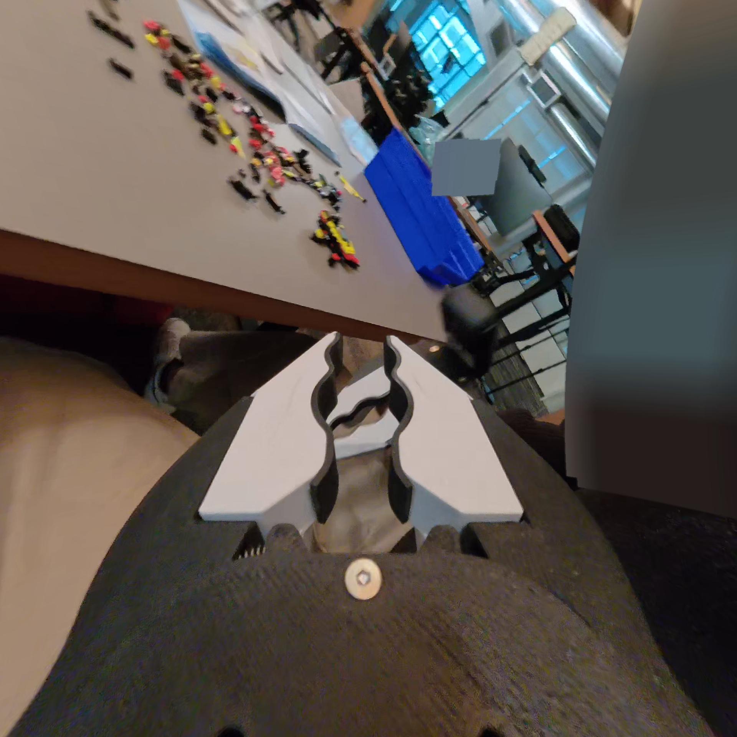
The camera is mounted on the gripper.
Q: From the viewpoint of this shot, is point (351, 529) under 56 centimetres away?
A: Yes.
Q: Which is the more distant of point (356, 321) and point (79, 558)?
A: Point (356, 321).
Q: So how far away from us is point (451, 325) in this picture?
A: About 24.4 centimetres.
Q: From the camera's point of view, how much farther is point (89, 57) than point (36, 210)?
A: About 6.9 centimetres.
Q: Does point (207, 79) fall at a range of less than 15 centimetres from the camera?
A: No.
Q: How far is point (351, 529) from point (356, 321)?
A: About 21.8 centimetres.
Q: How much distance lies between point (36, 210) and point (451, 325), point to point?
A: About 24.5 centimetres.
